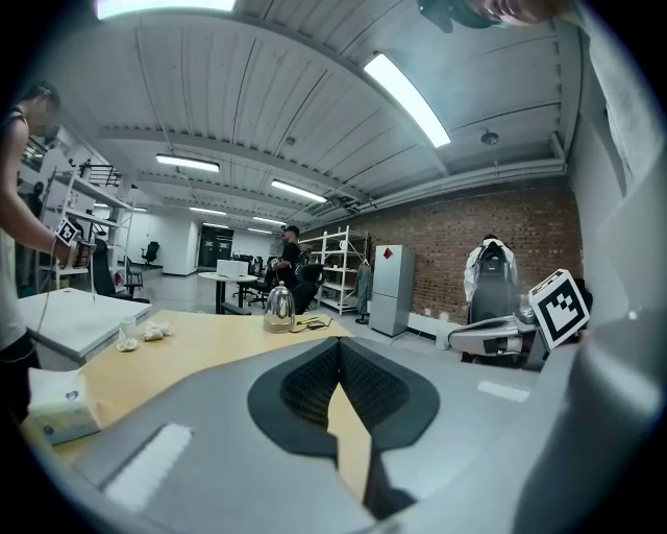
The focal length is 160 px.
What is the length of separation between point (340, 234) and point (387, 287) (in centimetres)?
166.0

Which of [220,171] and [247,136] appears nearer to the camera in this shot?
[247,136]

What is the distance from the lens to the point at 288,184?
106.14 inches

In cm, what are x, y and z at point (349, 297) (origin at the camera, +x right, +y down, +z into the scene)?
(32.1, 83.6, 363.6)

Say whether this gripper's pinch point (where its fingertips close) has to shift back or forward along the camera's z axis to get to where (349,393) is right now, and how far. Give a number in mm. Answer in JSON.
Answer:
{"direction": "back", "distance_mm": 19}

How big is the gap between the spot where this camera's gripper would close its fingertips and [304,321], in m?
0.79

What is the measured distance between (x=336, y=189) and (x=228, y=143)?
83.25 inches

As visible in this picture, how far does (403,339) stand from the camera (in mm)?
2275

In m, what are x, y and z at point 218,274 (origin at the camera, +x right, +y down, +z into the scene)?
(-1.906, 0.203, 2.194)

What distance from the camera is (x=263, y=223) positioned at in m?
4.83

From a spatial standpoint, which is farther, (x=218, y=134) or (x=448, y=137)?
(x=218, y=134)

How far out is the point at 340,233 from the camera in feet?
11.63

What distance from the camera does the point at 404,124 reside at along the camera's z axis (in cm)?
136.4

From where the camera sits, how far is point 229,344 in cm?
48.4

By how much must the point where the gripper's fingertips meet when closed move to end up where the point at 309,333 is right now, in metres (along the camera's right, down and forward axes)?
(-0.139, 0.291, 0.608)

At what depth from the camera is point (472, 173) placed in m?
1.66

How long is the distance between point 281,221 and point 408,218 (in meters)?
3.97

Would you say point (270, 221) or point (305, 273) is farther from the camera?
point (270, 221)

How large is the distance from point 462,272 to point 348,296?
7.719ft

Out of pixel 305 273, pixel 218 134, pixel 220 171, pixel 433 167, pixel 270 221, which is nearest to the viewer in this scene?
pixel 305 273

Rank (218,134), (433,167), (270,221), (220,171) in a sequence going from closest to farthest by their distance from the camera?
(218,134) → (433,167) → (220,171) → (270,221)

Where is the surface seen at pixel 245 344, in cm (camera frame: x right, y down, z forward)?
(-34.8, 31.7, 51.4)

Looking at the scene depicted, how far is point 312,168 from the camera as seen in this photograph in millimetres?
2676

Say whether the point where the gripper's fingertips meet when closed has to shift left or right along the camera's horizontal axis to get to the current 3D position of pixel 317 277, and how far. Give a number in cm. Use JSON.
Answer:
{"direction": "left", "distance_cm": 14.5}

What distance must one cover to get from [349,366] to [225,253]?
19.434ft

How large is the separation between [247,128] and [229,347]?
103.21 inches

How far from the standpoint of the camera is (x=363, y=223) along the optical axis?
378.1 cm
